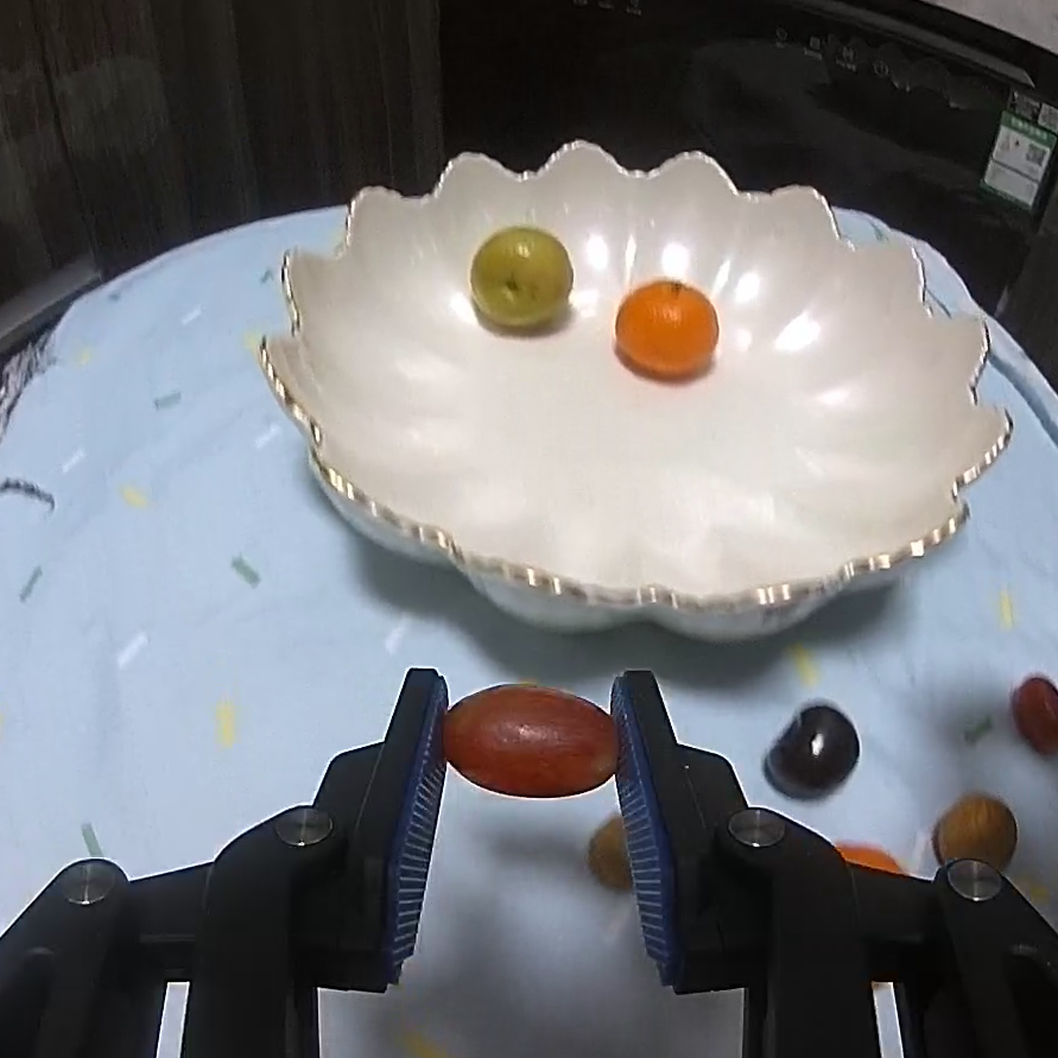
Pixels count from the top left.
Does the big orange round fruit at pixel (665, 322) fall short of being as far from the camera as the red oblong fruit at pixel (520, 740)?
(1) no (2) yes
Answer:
1
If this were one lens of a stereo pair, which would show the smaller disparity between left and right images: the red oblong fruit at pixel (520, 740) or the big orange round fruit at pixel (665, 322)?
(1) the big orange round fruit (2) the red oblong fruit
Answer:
1
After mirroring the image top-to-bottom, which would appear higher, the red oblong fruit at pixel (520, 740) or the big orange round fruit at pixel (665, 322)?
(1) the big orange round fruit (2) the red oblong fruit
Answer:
2
